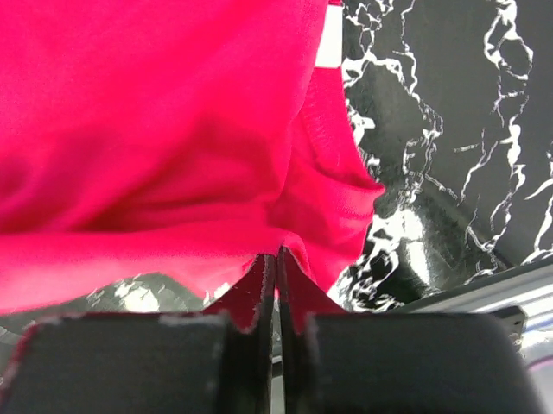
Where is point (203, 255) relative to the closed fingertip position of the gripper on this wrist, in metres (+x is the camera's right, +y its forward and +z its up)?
(-0.038, 0.028, -0.004)

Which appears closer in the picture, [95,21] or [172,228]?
[95,21]

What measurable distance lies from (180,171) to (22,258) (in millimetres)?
88

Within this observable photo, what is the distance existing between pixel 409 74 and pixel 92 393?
20.1 centimetres

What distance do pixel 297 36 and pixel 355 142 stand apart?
67 mm

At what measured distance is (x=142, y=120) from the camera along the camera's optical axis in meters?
0.164

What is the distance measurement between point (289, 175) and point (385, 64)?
79 millimetres

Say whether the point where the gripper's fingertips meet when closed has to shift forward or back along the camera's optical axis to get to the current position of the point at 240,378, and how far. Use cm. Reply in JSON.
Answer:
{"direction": "back", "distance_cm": 10.0}

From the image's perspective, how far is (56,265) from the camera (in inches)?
6.73

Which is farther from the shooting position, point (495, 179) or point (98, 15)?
point (495, 179)

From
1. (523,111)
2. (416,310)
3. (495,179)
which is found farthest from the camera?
(416,310)

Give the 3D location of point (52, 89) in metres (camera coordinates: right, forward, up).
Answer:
(-0.104, 0.153, 0.056)

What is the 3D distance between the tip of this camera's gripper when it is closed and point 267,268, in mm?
33

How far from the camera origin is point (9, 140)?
161mm

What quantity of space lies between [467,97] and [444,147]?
0.032 meters

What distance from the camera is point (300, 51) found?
0.154 m

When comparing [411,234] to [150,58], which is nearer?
[150,58]

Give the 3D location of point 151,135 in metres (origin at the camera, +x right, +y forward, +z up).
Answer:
(-0.064, 0.168, 0.037)

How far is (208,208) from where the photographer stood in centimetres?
18.8

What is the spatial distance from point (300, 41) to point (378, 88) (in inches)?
2.30

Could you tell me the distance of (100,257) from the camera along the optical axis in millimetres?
174

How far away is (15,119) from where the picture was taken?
15.7cm

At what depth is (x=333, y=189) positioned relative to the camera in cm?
19.4

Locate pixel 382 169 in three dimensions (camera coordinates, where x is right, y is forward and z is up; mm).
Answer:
(66, 217, 26)

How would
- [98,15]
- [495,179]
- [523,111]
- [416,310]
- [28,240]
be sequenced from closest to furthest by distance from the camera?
[98,15], [28,240], [523,111], [495,179], [416,310]

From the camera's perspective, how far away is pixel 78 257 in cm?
17.2

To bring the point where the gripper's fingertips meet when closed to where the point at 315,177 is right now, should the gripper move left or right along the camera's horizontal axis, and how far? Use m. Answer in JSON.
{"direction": "right", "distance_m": 0.022}
